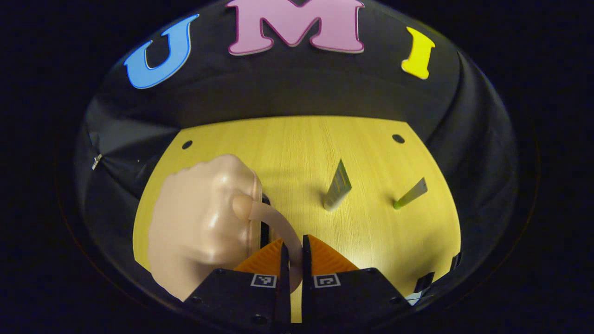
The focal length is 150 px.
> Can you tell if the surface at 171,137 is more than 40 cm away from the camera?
yes
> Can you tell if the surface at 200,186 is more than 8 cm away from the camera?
yes
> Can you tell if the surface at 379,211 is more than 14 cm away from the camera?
yes
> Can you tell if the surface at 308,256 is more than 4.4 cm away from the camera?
yes
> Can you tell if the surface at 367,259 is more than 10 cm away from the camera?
yes
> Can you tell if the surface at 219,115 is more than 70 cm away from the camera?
no
